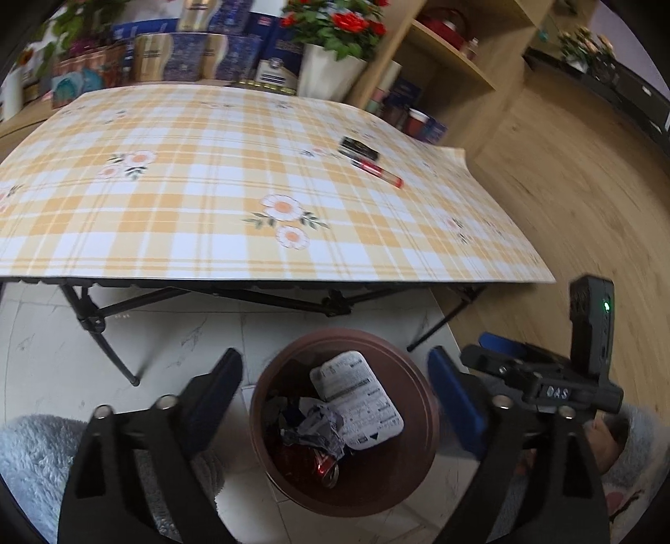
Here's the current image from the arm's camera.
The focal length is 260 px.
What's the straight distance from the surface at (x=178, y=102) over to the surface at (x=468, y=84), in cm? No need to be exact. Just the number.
97
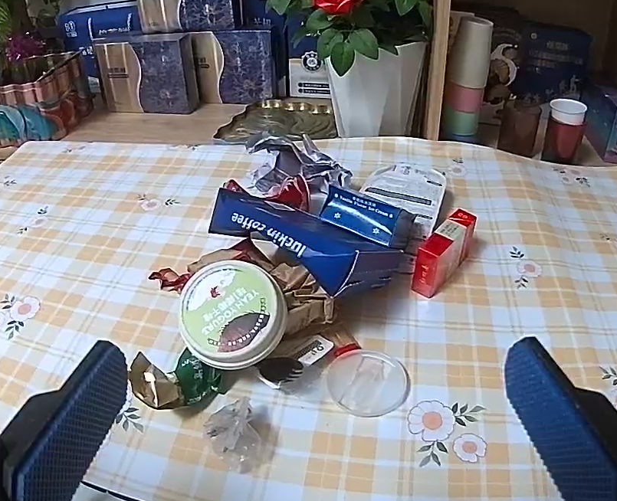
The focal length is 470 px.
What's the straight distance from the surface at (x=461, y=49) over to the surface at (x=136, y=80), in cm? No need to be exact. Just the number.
66
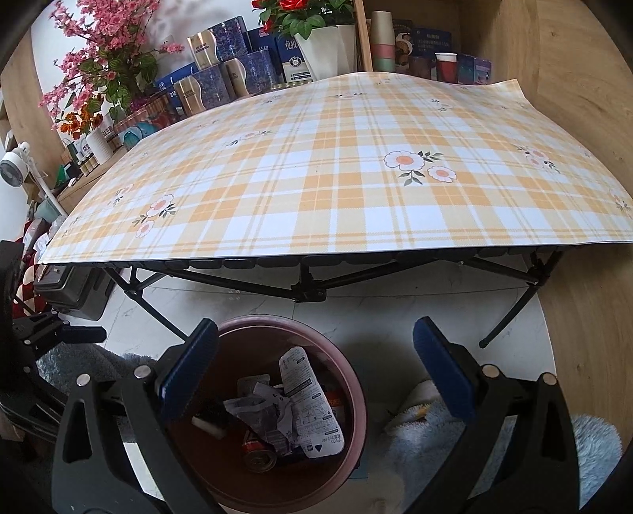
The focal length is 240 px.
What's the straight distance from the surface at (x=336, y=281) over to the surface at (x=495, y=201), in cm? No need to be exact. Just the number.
23
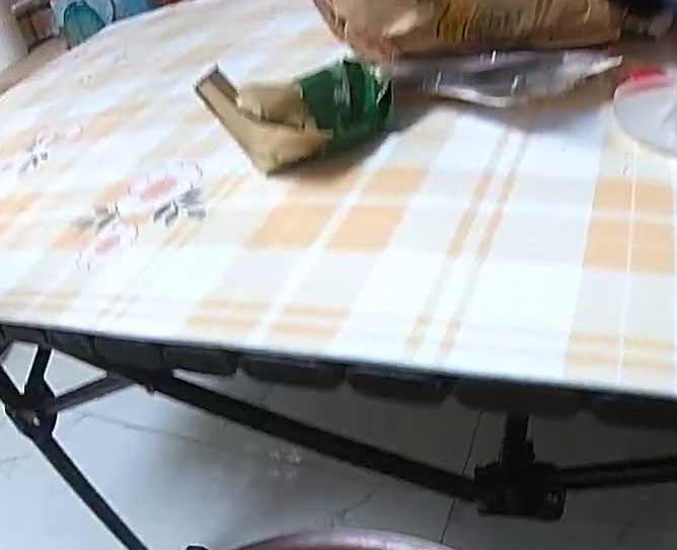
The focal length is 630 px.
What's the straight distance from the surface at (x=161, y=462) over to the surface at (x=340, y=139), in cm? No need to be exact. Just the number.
70
